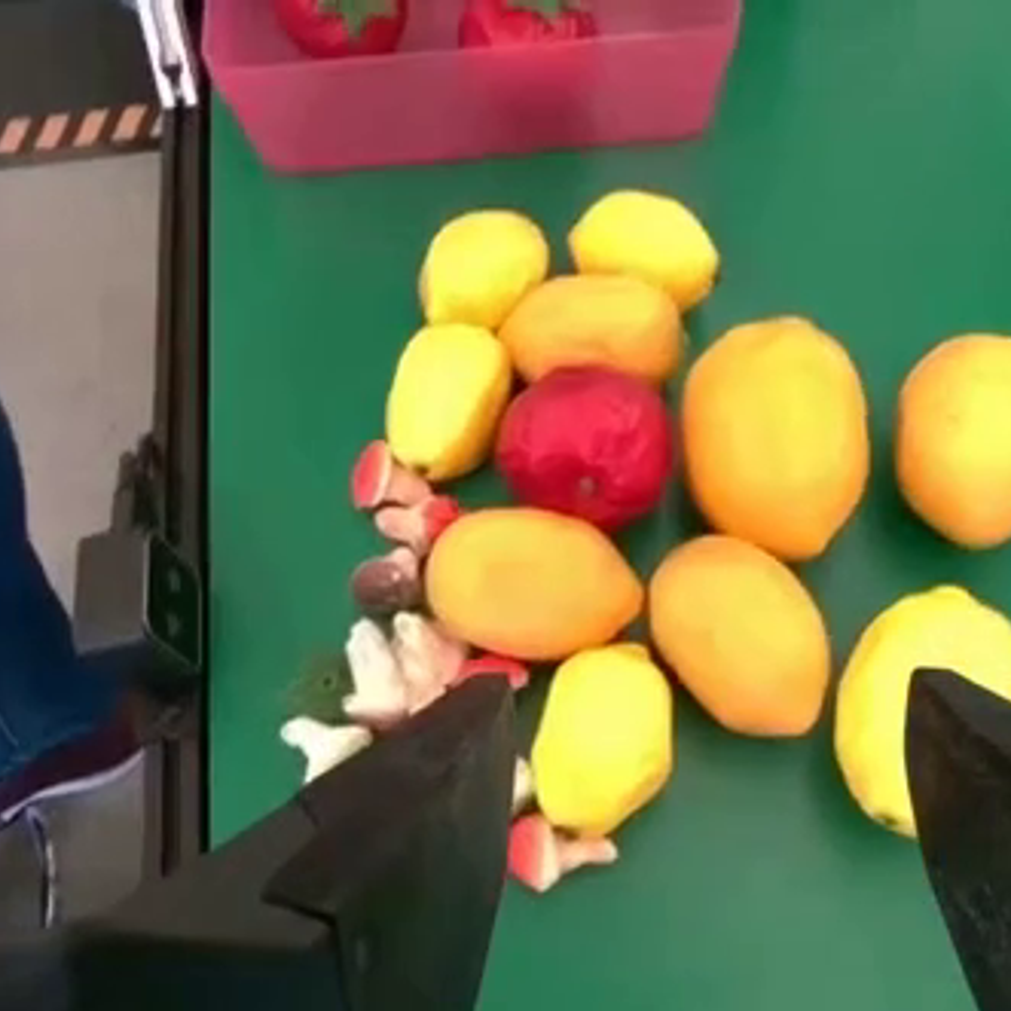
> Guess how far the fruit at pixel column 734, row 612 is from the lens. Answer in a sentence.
The fruit at pixel column 734, row 612 has a depth from the camera of 35.6 centimetres.
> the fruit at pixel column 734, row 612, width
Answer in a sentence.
The span of the fruit at pixel column 734, row 612 from edge to edge is 5.5 centimetres.
